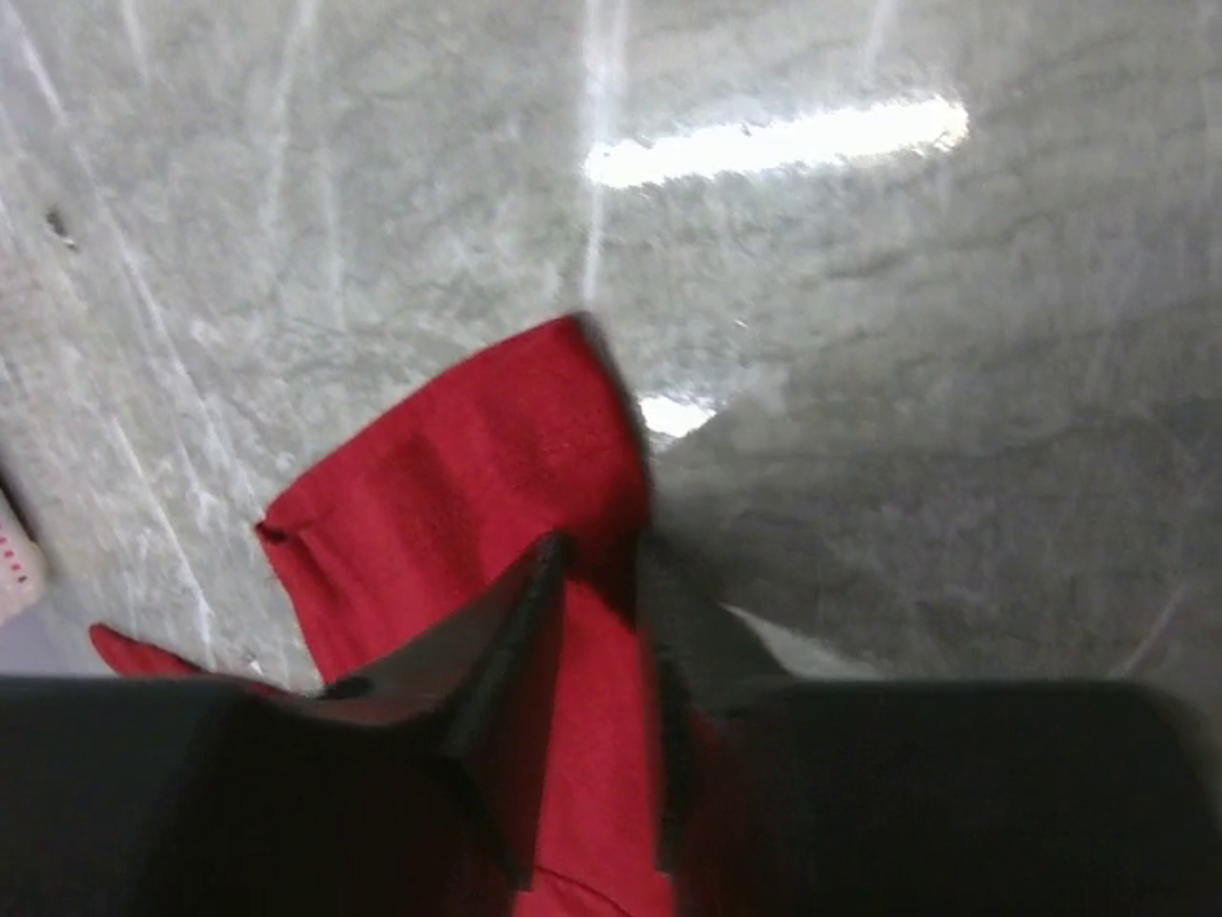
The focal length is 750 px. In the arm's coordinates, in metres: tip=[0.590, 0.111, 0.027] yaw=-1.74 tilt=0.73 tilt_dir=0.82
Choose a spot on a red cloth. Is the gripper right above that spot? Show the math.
Red cloth: pixel (516, 447)
Spot straight below the gripper: (609, 540)
Error right in the image ≈ -0.024 m
Error up in the image ≈ 0.014 m
Image right, in the arm's axes = (cos(yaw), sin(yaw)) = (cos(-1.74), sin(-1.74)) = (-0.168, -0.986)
Image up, in the arm's axes = (-sin(yaw), cos(yaw)) = (0.986, -0.168)
Move = error right · image right + error up · image up = -0.024 · (-0.168, -0.986) + 0.014 · (0.986, -0.168) = (0.018, 0.021) m
Target = tip + move = (0.590, 0.111) + (0.018, 0.021) = (0.608, 0.132) m
Length of the move = √(0.018² + 0.021²) = 0.028 m
Lined up (within 0.02 m)? 0.028 ≥ 0.02, so no
